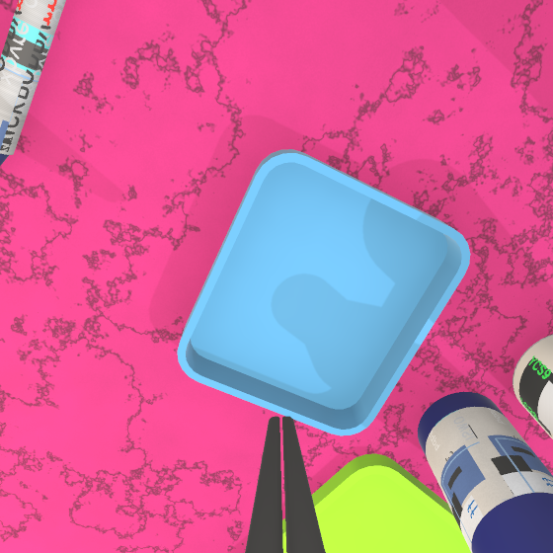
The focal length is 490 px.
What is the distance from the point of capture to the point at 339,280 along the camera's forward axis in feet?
0.833

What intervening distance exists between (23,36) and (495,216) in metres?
0.231

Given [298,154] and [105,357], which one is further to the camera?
[105,357]

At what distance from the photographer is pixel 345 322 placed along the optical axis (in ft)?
0.859

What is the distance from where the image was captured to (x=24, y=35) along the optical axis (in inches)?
7.90

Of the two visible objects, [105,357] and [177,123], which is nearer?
[177,123]

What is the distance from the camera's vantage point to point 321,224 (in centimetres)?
24.4

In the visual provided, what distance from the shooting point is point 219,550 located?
31.5 cm

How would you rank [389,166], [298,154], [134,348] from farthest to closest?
[134,348]
[389,166]
[298,154]

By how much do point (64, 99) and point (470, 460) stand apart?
25.6cm

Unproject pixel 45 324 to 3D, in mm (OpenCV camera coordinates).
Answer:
(-123, 25, 260)

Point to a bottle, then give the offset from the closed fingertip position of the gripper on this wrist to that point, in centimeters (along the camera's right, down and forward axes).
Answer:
(488,475), offset (9.5, 4.0, 4.8)

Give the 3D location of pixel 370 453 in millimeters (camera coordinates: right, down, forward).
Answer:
(57, 107, 294)

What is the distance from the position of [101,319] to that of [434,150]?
19.1 centimetres

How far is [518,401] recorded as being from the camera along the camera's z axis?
285 mm

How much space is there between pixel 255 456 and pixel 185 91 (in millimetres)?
206

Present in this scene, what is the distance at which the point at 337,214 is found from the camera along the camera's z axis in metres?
0.243

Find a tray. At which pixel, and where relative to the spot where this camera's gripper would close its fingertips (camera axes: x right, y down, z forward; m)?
(320,294), offset (0.021, -0.042, 0.081)

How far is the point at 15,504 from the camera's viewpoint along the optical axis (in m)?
0.297

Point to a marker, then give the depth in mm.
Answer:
(24,64), 205 mm
